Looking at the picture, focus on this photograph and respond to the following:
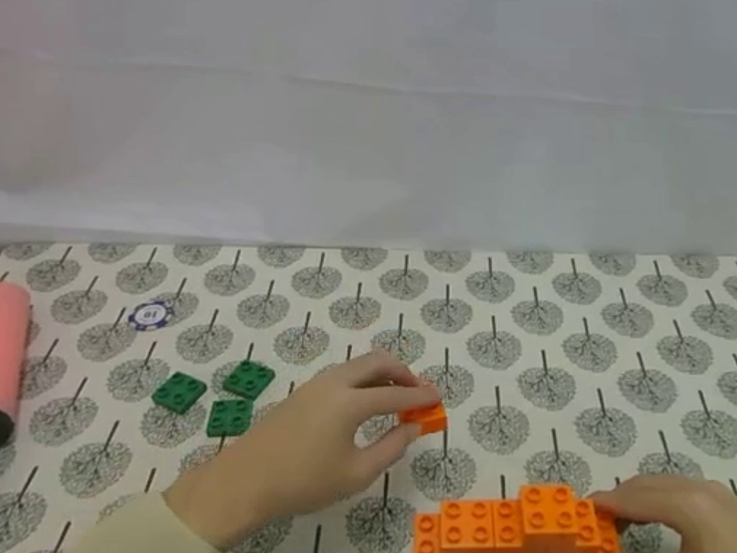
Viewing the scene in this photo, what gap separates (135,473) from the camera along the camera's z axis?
576 millimetres

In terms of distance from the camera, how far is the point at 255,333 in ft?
2.215

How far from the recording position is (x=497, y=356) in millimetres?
634

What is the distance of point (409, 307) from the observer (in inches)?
27.03

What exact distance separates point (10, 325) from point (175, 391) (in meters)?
0.164

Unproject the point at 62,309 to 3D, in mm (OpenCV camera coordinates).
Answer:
(-286, 31, 710)

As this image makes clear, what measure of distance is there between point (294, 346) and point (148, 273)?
0.628ft

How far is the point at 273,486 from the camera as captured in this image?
0.408m

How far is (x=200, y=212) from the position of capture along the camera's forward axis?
75.0 centimetres

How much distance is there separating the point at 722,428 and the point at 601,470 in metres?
0.116

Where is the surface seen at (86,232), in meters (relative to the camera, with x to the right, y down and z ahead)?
(-0.295, -0.055, 0.780)

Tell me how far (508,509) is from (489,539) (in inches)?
0.88

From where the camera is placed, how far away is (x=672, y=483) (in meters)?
0.425

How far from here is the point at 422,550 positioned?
17.70 inches

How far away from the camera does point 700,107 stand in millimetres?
606

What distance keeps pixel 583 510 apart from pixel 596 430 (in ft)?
0.476

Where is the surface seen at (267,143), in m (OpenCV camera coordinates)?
(-0.096, -0.143, 0.677)

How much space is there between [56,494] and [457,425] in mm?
303
